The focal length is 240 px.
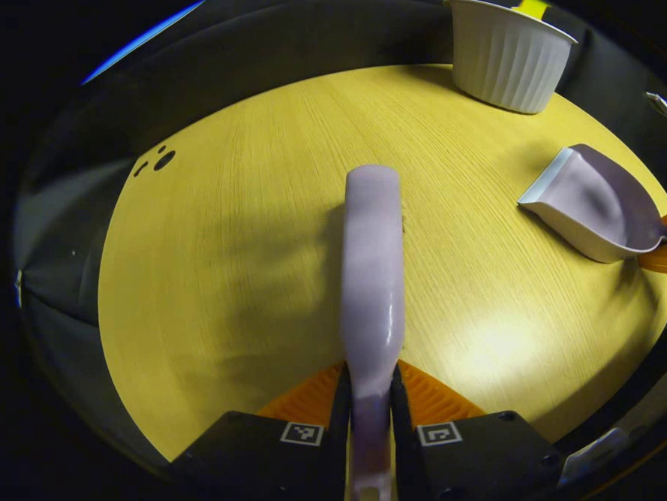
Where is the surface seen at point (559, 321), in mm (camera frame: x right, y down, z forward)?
(178, 65, 119)

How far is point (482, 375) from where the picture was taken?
0.405ft

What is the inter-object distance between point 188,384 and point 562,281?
35.1cm

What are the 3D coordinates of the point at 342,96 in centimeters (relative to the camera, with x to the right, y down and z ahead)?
(0.3, -25.1, 27.9)

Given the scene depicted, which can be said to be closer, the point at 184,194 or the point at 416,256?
the point at 416,256

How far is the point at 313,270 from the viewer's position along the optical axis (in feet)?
0.588

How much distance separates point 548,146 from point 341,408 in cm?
37.2

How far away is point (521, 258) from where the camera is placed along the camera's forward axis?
14.9 centimetres

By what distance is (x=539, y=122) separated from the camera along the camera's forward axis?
0.682 ft

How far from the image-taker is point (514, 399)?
0.107 metres

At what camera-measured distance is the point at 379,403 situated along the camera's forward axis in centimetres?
9.3

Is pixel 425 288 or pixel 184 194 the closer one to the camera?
pixel 425 288

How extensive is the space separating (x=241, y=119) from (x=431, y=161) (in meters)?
0.294

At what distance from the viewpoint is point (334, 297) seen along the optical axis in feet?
0.552

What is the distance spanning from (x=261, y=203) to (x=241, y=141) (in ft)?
0.455

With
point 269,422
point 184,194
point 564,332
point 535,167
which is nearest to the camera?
point 269,422

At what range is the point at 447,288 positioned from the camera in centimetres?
15.6

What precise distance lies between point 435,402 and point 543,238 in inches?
7.10

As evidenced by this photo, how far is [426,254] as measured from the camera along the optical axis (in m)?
0.170

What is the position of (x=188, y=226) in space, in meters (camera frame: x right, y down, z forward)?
(-0.161, -0.031, 0.229)

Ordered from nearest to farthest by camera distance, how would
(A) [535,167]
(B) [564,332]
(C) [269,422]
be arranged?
(C) [269,422] → (B) [564,332] → (A) [535,167]

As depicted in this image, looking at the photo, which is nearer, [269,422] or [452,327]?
[269,422]

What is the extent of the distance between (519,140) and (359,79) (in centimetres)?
27.1
